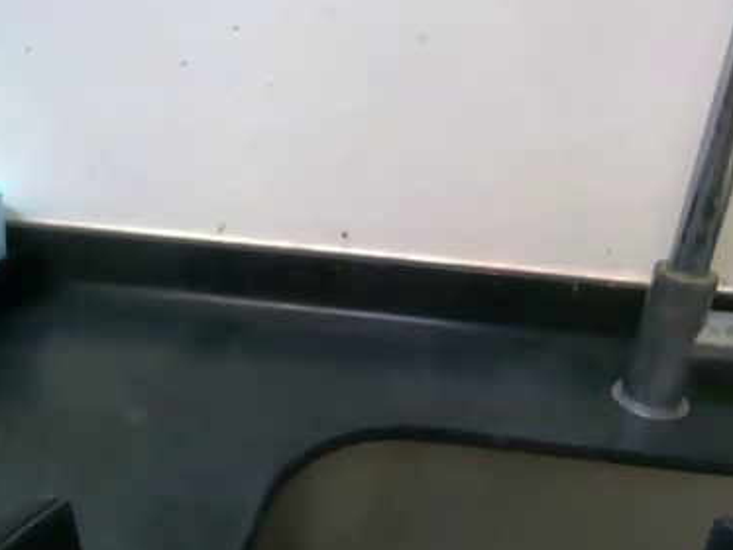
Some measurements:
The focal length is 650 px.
The horizontal offset in the image from the tool tip to the faucet is 16.8 cm right.
The fingertips would draw even with the faucet after a forward move of 26.5 cm.
